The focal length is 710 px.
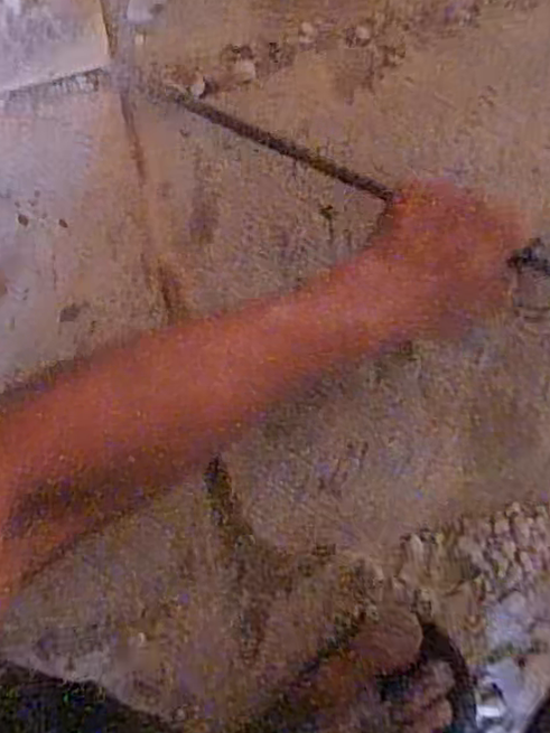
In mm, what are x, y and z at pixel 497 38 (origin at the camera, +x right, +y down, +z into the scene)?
(174, -258, 540)

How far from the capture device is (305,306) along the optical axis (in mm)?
550

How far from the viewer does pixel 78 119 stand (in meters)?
0.520

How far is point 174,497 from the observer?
56.0 centimetres

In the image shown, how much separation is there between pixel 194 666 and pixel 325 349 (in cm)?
24.1

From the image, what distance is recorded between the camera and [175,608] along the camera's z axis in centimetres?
55.0

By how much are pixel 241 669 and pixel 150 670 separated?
0.064m

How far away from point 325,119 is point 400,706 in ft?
1.360

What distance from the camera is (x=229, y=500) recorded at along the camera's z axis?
56.1cm

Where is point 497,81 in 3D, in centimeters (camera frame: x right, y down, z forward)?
(17.3, -22.4, 54.3)

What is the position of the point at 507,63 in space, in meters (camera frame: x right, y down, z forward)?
(0.181, -0.238, 0.542)

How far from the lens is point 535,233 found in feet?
1.806

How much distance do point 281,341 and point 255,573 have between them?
0.169 metres

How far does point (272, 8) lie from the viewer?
52.6 centimetres

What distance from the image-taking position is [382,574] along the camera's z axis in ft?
1.797

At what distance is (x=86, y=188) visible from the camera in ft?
1.732

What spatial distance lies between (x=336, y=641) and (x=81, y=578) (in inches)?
7.30

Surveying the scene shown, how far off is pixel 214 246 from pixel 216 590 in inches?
9.94
